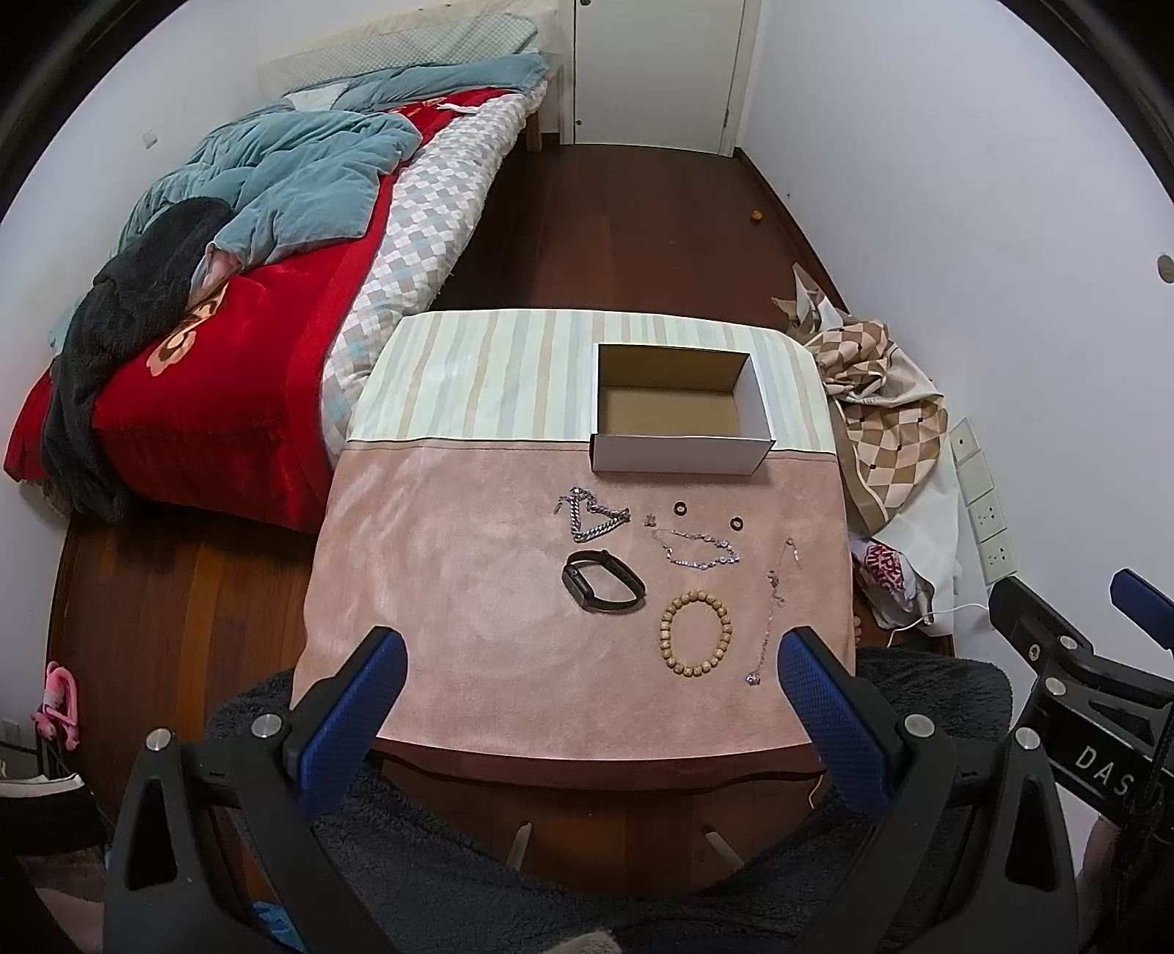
With the gripper opened to 0.1m, will the black wristband at (613,564) fit between the fingers? Answer: Yep
What distance separates the pink cloth at (442,541) from the camera (metres)? Answer: 0.426m
For this image, determine the depth of the cardboard box at (670,409). In metres, please. Answer: 0.501m
I'm wondering how far the pink cloth at (442,541) is from the striped cloth at (507,372). In metres, please. Answer: 0.220m
